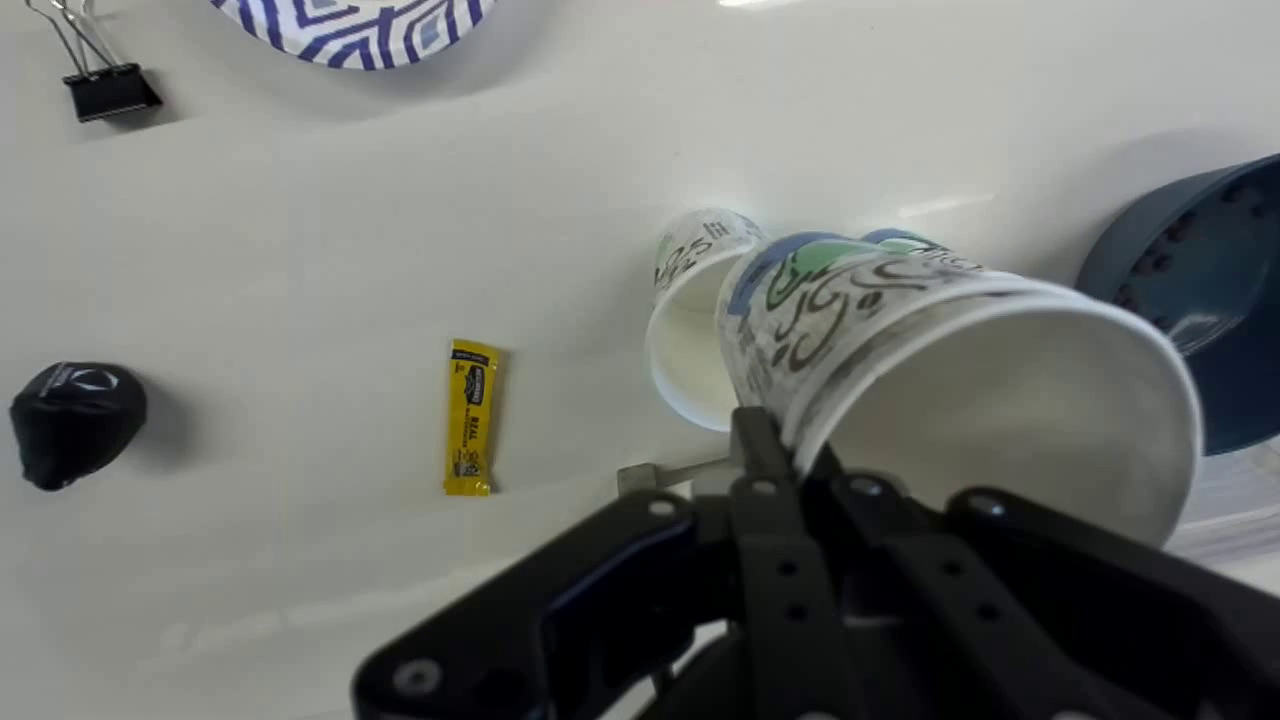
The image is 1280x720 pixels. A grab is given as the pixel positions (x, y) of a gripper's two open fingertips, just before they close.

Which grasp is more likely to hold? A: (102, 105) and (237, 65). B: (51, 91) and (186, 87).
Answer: B

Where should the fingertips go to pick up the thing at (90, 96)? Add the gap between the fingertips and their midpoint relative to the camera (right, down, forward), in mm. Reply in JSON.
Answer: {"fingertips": [[91, 41], [140, 134]], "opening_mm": 41, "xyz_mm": [-245, -128, 340]}

